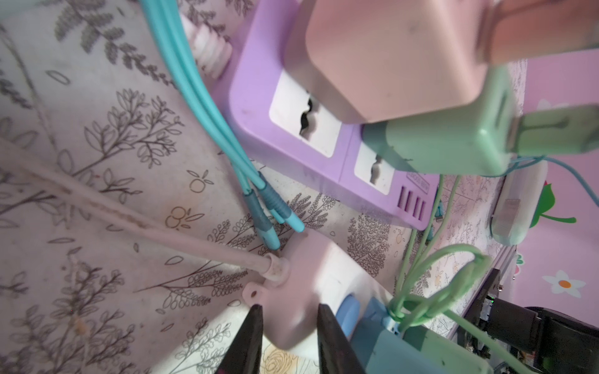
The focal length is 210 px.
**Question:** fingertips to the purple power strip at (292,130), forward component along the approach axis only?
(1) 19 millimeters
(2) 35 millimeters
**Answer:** 1

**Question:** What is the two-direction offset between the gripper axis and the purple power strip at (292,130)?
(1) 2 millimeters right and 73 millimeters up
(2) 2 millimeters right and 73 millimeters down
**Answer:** 1

